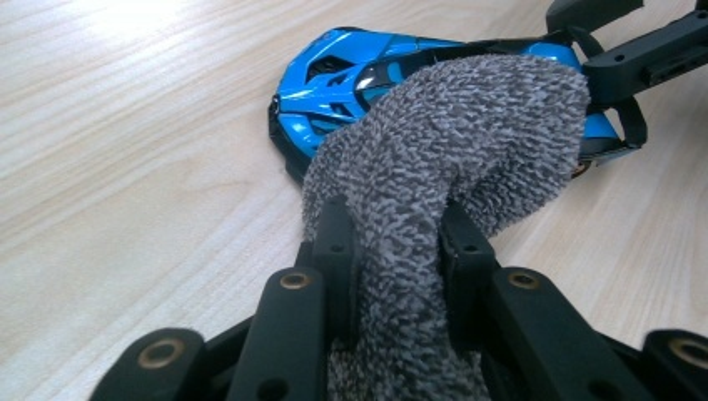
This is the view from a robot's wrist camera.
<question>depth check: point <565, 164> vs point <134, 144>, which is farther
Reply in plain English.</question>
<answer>For point <565, 164> versus point <134, 144>, the deeper object is point <134, 144>.</answer>
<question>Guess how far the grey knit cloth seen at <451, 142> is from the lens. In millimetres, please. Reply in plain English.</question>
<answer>Along the camera's viewing axis, the grey knit cloth seen at <451, 142> is 81 millimeters out.</answer>
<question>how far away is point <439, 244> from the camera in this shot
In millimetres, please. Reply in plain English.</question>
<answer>The camera is separated from point <439, 244> by 76 millimeters.</answer>
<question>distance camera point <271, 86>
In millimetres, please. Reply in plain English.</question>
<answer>Point <271, 86> has a depth from the camera of 164 millimeters.</answer>
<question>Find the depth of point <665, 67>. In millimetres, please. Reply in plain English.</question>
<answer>The depth at point <665, 67> is 137 millimeters.</answer>
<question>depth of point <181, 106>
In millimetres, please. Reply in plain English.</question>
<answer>From the viewpoint of this photo, point <181, 106> is 151 millimeters away.</answer>
